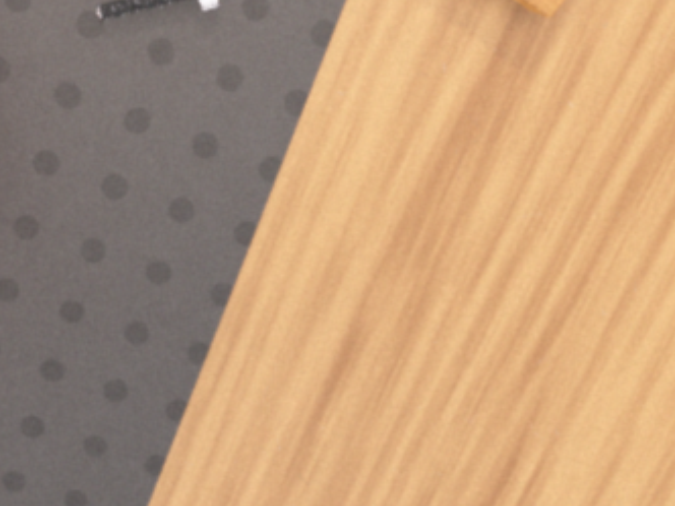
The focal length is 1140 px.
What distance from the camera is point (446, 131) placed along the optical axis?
415mm

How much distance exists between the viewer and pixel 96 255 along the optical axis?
41.1cm

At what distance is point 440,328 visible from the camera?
43.8cm

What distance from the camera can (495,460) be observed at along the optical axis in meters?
0.46

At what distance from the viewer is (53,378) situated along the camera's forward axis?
16.67 inches
